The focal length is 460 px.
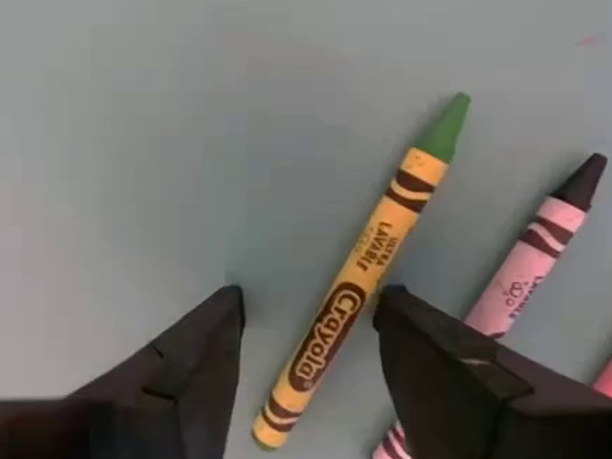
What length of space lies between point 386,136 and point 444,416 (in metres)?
0.05

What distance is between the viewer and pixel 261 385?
109 millimetres

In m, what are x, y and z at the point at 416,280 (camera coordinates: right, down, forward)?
(0.024, 0.011, 0.102)

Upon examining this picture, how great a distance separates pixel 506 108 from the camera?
9.2 centimetres

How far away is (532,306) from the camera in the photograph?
10.5 centimetres

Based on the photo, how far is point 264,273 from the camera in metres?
0.10

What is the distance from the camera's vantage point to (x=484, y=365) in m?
0.07

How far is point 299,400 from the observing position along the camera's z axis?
0.11m

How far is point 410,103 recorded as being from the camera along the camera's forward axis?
3.55 inches

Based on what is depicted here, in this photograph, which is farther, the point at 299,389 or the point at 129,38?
the point at 299,389

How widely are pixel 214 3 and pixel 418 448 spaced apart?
3.63 inches

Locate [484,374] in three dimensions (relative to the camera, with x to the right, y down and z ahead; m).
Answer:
(0.025, 0.020, 0.066)

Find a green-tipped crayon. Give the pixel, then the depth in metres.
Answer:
(361, 277), 0.098 metres

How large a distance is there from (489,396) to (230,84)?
0.225ft

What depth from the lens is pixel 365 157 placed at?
0.306 feet
